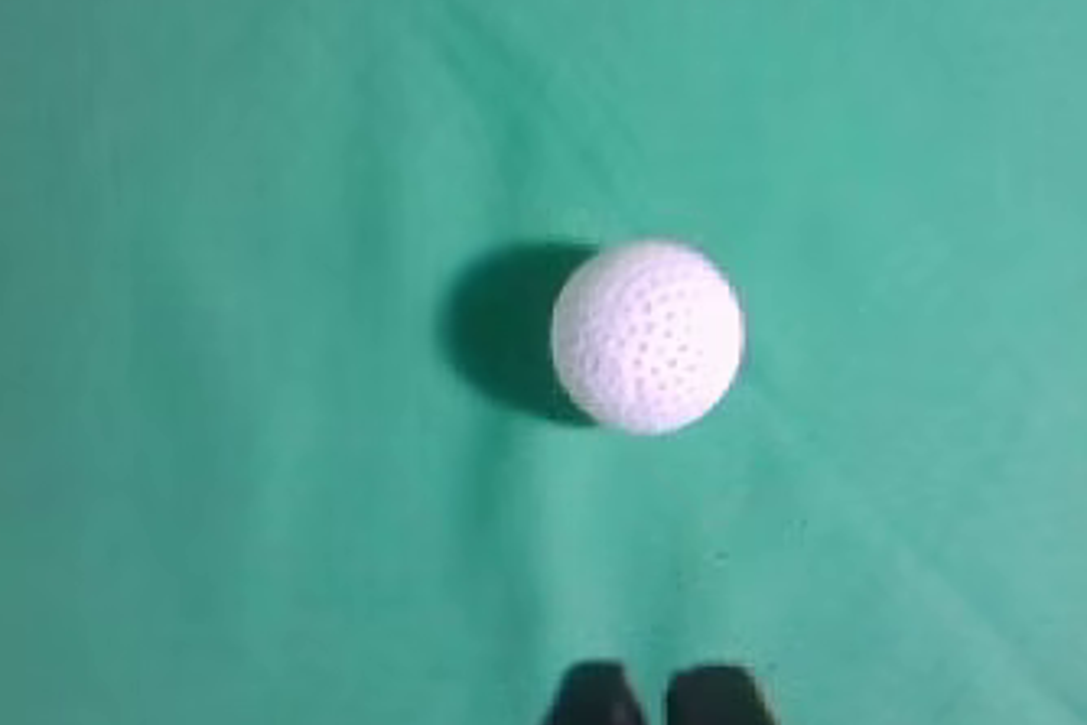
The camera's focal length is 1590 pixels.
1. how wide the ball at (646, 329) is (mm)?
39 millimeters
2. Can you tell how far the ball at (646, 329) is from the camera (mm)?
314 millimeters
